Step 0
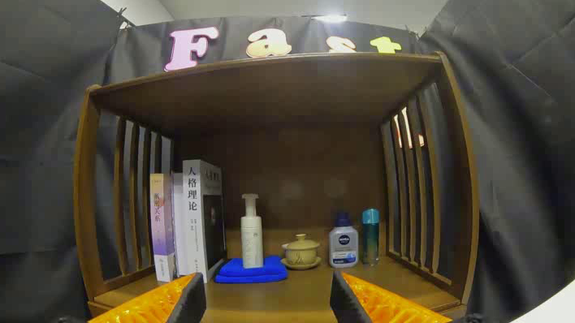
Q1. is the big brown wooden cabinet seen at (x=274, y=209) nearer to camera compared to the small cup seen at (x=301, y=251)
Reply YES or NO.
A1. NO

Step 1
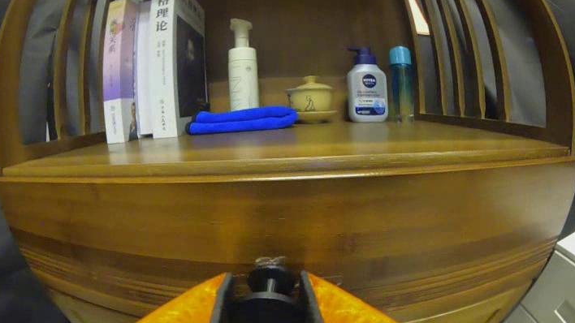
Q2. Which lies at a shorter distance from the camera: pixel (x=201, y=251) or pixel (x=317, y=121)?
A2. Pixel (x=201, y=251)

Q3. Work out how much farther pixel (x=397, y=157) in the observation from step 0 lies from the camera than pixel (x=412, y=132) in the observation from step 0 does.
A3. 9 centimetres

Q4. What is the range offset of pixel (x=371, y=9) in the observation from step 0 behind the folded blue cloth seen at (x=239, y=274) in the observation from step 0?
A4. 179 centimetres

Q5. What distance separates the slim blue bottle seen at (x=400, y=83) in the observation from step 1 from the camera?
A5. 39 centimetres

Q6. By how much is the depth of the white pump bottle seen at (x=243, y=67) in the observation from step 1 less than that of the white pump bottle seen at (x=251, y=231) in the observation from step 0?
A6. 16 centimetres

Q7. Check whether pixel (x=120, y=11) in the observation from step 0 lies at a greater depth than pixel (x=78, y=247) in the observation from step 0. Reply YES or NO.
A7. YES

